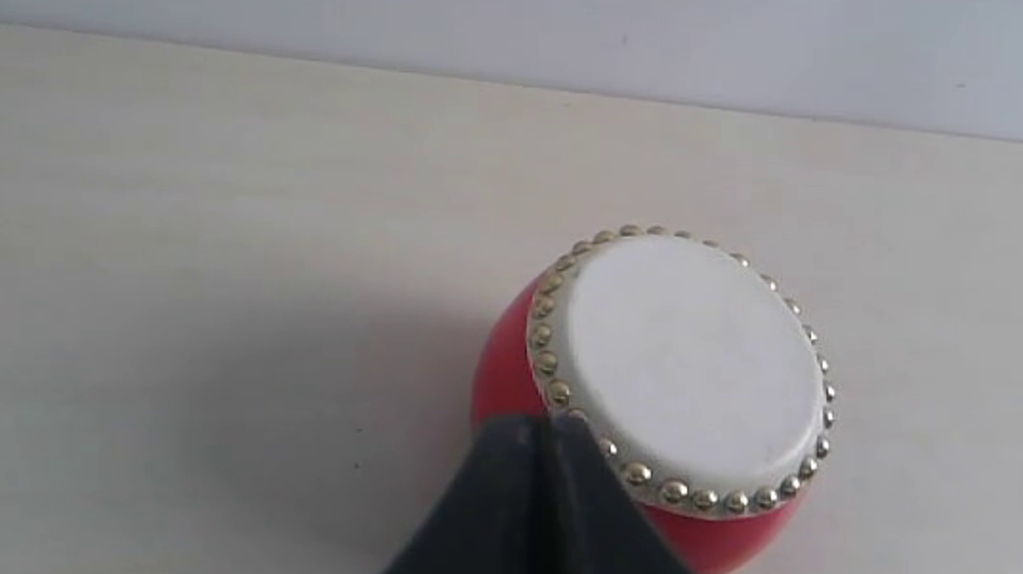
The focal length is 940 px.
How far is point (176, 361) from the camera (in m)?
0.41
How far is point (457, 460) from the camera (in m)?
0.42
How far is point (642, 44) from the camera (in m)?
0.58
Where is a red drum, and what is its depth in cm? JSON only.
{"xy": [649, 334], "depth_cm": 35.4}
